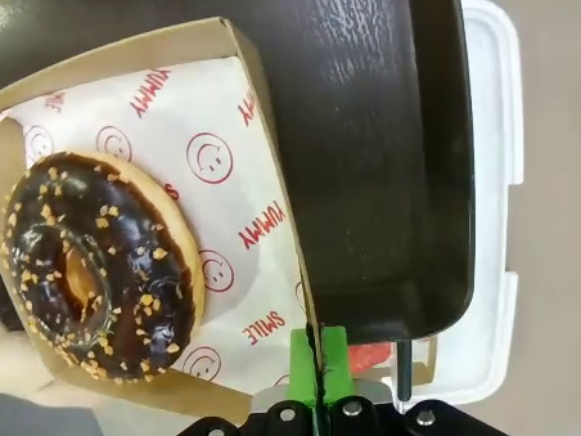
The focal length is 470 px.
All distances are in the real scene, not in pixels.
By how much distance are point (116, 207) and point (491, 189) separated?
406 mm

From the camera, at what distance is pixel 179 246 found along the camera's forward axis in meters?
0.14

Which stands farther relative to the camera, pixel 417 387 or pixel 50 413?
pixel 50 413

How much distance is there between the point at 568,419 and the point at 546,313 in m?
0.22

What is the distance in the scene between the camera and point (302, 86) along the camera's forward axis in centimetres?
21.9

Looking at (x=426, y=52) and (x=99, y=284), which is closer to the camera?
(x=99, y=284)

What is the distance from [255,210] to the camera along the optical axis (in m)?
0.15

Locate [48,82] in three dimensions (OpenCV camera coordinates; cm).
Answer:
(-8.6, -4.8, 14.6)

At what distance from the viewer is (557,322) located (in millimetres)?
499

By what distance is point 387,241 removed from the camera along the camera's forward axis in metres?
0.24

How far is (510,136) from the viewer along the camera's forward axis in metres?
0.41

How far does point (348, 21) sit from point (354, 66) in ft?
0.07

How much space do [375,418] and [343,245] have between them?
0.15 m

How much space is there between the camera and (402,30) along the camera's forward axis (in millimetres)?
207

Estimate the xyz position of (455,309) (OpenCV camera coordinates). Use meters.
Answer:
(0.084, 0.046, 0.225)

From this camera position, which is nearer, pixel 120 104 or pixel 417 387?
pixel 120 104

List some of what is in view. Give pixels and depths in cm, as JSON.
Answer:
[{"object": "cardboard tray", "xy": [260, 181], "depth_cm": 14.7}]

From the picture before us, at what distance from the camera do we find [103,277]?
141 millimetres
